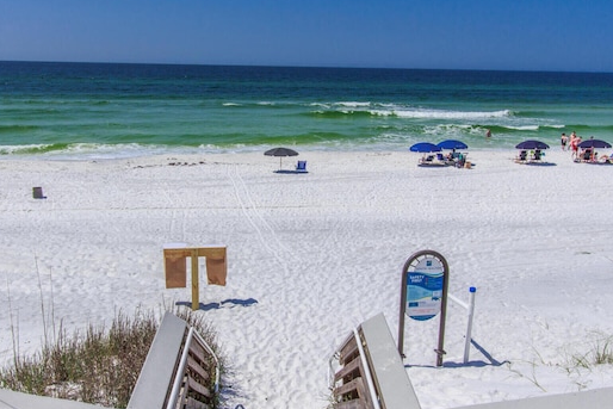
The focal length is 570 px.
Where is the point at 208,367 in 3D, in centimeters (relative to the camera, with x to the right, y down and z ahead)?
(-93, 154, 540)

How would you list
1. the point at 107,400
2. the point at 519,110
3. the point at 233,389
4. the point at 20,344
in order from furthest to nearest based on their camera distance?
the point at 519,110
the point at 20,344
the point at 233,389
the point at 107,400

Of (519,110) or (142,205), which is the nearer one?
(142,205)

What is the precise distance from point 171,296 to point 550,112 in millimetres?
47861

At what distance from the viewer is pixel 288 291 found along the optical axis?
30.1 feet

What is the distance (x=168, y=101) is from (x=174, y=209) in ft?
119

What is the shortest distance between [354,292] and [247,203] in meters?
6.82

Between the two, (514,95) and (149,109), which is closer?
(149,109)

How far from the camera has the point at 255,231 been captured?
12709 mm

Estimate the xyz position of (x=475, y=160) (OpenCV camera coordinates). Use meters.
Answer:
(6.92, -1.82, 23.80)

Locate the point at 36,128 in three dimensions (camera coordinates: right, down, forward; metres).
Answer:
(-14.92, -4.21, 30.87)

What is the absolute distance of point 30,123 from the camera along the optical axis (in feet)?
107

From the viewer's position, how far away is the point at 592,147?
895 inches

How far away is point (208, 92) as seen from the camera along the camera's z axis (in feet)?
201

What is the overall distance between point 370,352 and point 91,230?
10156mm

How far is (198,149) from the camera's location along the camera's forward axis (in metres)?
26.3

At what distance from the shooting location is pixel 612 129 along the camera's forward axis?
122ft

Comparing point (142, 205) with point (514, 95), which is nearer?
point (142, 205)

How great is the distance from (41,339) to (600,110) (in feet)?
184

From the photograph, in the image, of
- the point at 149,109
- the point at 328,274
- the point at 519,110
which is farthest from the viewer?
the point at 519,110

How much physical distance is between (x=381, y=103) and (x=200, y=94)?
18154 millimetres

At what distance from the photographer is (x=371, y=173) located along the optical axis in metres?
20.2

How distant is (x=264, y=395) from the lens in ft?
19.1
